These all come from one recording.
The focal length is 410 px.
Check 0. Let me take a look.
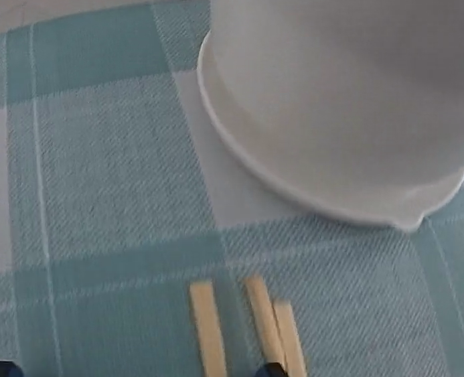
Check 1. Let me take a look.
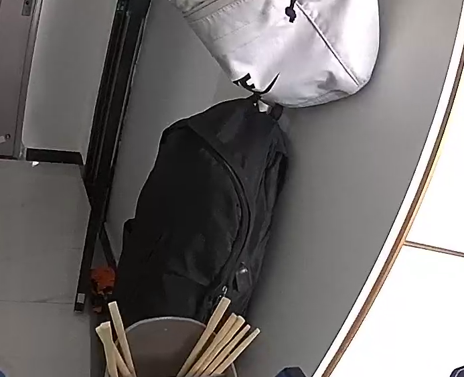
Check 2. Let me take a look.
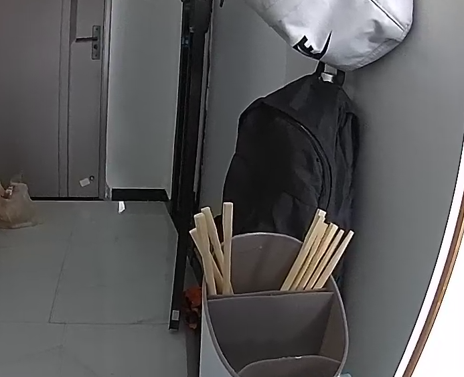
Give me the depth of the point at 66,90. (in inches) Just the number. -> 92.7
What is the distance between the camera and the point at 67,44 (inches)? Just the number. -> 89.9
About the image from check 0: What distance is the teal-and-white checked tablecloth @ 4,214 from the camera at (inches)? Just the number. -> 5.2
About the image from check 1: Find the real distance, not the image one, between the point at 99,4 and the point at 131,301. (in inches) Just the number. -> 82.4
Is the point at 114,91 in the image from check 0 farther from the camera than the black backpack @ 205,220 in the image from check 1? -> no
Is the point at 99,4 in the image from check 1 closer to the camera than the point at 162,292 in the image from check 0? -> no
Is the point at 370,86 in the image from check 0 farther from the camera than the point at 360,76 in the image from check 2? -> no
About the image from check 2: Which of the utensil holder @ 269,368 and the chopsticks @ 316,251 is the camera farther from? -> chopsticks
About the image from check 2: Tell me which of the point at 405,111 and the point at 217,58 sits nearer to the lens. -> point at 405,111
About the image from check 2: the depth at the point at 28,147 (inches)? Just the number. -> 93.2
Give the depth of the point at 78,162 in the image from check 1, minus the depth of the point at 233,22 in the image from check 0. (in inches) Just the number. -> 93.0
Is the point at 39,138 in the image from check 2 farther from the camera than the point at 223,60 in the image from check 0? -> yes
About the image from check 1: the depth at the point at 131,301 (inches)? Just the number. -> 25.6
